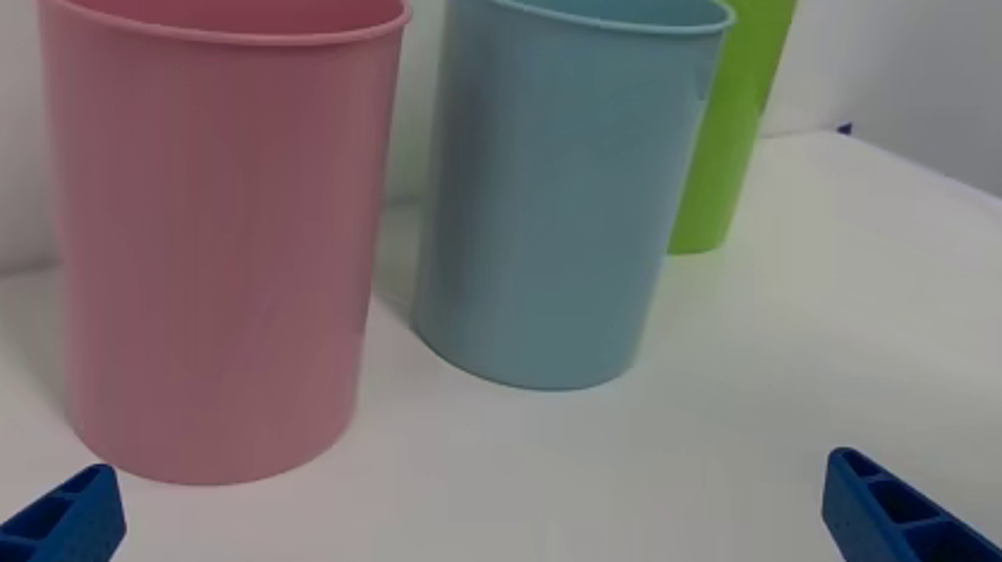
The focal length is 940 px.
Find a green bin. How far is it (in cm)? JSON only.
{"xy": [761, 1], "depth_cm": 66.2}
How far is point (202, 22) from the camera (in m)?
0.501
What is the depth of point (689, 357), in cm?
61.6
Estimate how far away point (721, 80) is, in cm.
68.5
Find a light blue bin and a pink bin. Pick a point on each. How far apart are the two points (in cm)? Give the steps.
Light blue bin: pixel (563, 132), depth: about 49.3 cm
Pink bin: pixel (221, 170), depth: about 38.0 cm
Difference in the image plane: about 15.0 cm
Depth difference = 49.3 - 38.0 = 11.3 cm
Total distance = sqrt(difference in the image plane^2 + depth difference^2) = sqrt(15.0^2 + 11.3^2) = 18.8 cm
